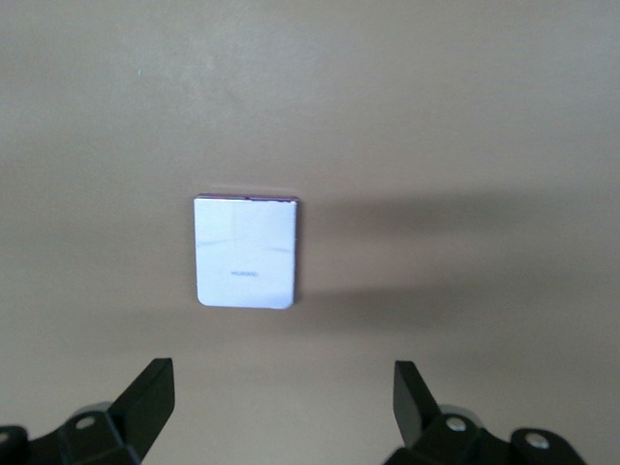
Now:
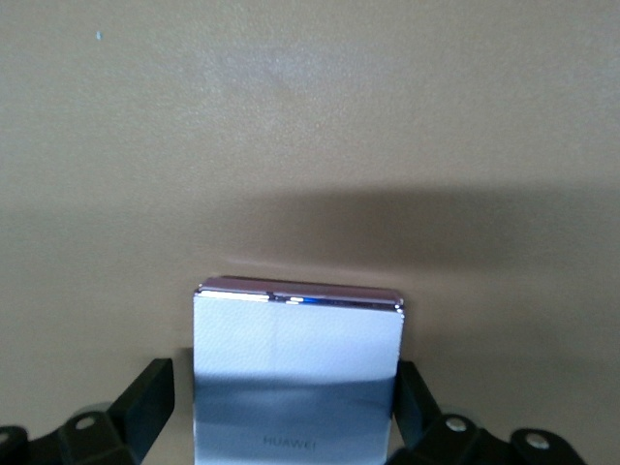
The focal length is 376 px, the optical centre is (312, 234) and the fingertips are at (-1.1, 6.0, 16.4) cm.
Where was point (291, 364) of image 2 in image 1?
[243, 233]
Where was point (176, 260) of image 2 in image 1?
[183, 186]
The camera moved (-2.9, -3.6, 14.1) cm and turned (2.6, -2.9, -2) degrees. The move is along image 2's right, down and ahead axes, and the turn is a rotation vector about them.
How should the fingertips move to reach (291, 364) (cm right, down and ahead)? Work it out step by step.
In image 1: (243, 233)
Lens distortion: small
With the camera's turn undone = (243, 233) rotated by (-2.6, 2.9, 2) degrees = (262, 248)
Disparity in y = 248 - 364 = -116 px
Pixels from centre = 248 - 234 = 14 px
Depth = (focal length * move down - pixels from centre * move ahead) / disparity = (376 * (-3.6) - 14 * 14.1) / (-116) = (-1353.6 - 197.4) / (-116) = -1551 / (-116) = 13.4 cm
Right of the camera = (x - centre x) * depth / focal length = (291 - 312) * 13.4 / 376 = -0.7 cm
Down from the camera = (y - centre y) * depth / focal length = (364 - 234) * 13.4 / 376 = 4.6 cm
From the fingertips = (right, down, depth) - fingertips = (-0.7, 4.6, 13.4) - (-1.1, 6.0, 16.4) = (0.4, -1.4, -3.0) cm
Would the fingertips close on that exact spot? maybe
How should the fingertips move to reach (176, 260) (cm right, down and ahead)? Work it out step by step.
In image 1: (183, 186)
Lens distortion: small
With the camera's turn undone = (183, 186) rotated by (-2.6, 2.9, 2) degrees = (206, 200)
Disparity in y = 200 - 260 = -60 px
Pixels from centre = 200 - 234 = -34 px
Depth = (focal length * move down - pixels from centre * move ahead) / disparity = (376 * (-3.6) - (-34) * 14.1) / (-60) = (-1353.6 - (-479.4)) / (-60) = -874.2 / (-60) = 14.6 cm
Right of the camera = (x - centre x) * depth / focal length = (176 - 312) * 14.6 / 376 = -5.3 cm
Down from the camera = (y - centre y) * depth / focal length = (260 - 234) * 14.6 / 376 = 1.0 cm
From the fingertips = (right, down, depth) - fingertips = (-5.3, 1.0, 14.6) - (-1.1, 6.0, 16.4) = (-4.2, -5.0, -1.8) cm
Would the fingertips close on that exact spot? no
